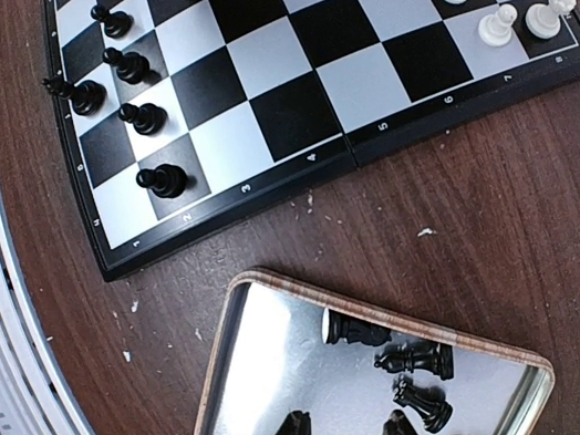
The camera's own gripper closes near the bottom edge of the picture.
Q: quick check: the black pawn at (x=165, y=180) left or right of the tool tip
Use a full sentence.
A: From the hand's current position, the black pawn at (x=165, y=180) is to the left.
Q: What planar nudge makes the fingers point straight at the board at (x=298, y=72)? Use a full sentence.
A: The sideways and vertical offset from the gripper's axis to the board at (x=298, y=72) is 0.020 m left and 0.086 m up.
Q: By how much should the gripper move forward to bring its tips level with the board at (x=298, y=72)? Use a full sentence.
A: The forward offset of the board at (x=298, y=72) from the gripper's fingertips along the gripper's pointing direction is 0.107 m.
